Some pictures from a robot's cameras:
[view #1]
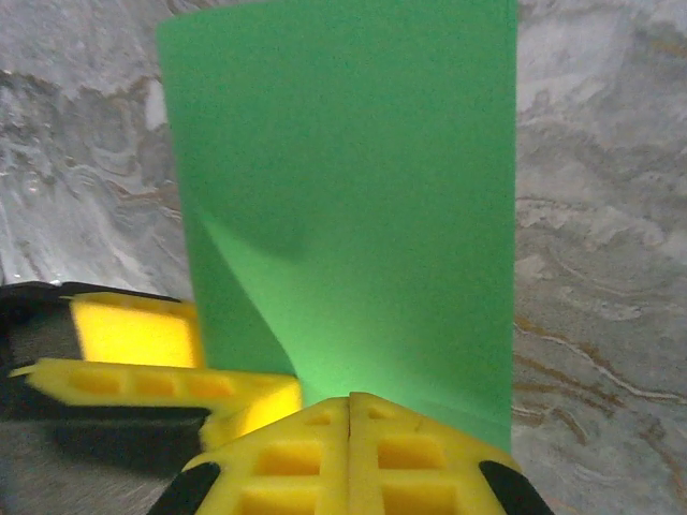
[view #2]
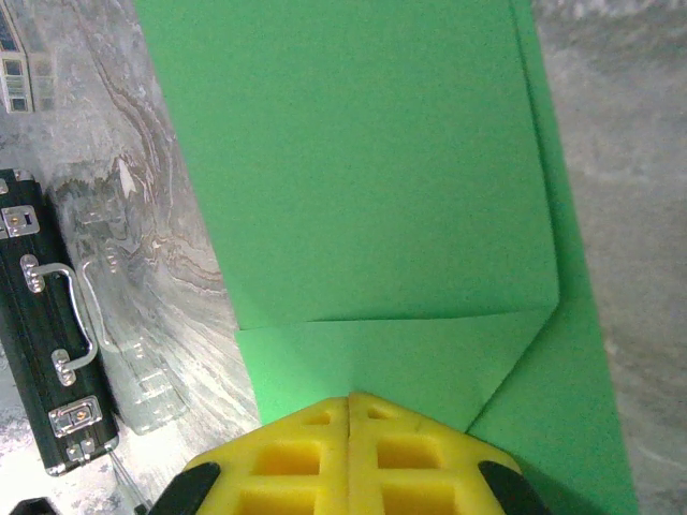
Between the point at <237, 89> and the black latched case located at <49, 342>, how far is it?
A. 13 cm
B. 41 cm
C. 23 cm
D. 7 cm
B. 41 cm

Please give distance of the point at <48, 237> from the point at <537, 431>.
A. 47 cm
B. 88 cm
A. 47 cm

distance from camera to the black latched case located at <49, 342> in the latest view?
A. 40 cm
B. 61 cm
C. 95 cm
A. 40 cm

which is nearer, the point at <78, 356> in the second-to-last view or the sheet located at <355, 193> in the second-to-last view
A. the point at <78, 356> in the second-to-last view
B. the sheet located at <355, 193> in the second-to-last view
B. the sheet located at <355, 193> in the second-to-last view

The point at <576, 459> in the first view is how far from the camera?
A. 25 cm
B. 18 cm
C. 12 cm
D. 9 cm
D. 9 cm

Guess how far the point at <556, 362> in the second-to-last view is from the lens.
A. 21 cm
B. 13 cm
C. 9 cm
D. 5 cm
C. 9 cm

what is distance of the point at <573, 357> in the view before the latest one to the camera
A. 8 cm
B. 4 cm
A. 8 cm

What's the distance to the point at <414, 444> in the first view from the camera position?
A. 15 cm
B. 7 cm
B. 7 cm

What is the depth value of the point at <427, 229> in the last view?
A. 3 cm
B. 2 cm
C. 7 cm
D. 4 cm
C. 7 cm

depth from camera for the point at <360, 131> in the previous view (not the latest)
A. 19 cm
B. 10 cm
B. 10 cm

